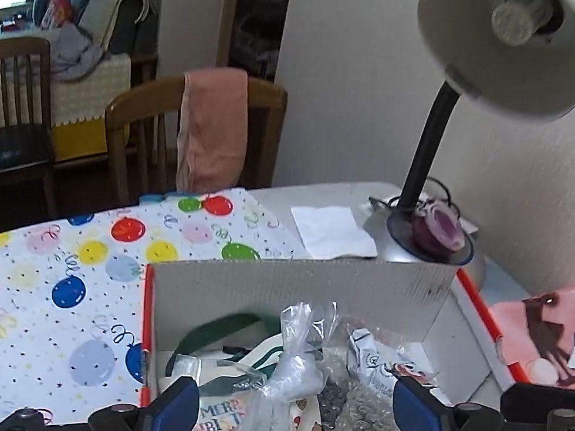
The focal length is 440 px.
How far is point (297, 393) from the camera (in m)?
0.288
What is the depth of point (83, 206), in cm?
165.8
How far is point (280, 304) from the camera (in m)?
0.379
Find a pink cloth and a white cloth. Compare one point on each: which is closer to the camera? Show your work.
Pink cloth: at (214, 107), depth ≈ 94.1 cm
White cloth: at (328, 231), depth ≈ 57.4 cm
Depths: 57.4 < 94.1
Closer to the camera: white cloth
